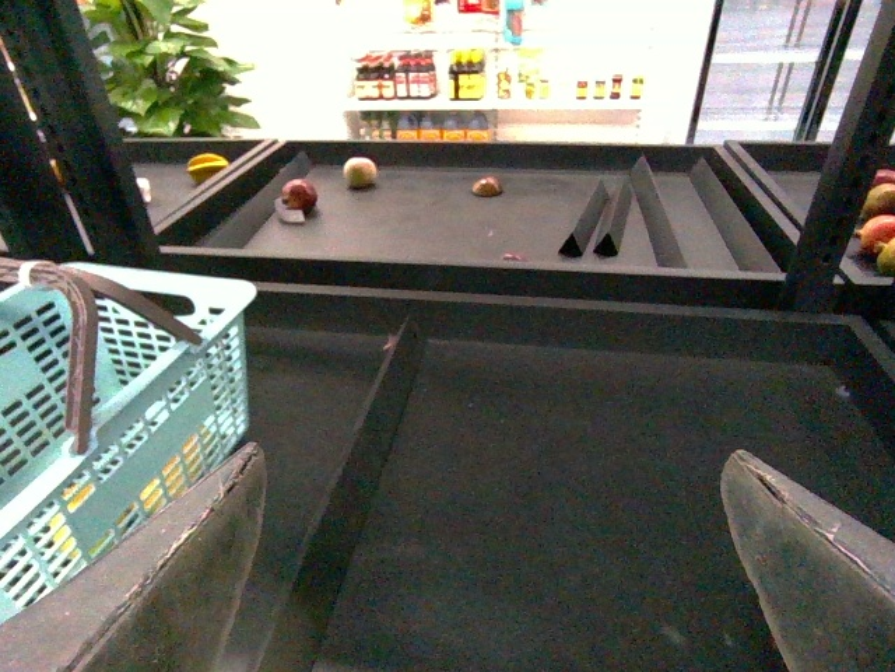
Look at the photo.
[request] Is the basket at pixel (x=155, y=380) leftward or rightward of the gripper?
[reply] Left.
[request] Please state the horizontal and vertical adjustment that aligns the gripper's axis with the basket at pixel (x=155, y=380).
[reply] 24.1 cm to the left, 17.6 cm down.
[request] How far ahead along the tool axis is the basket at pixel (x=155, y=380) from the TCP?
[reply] 28.9 cm.
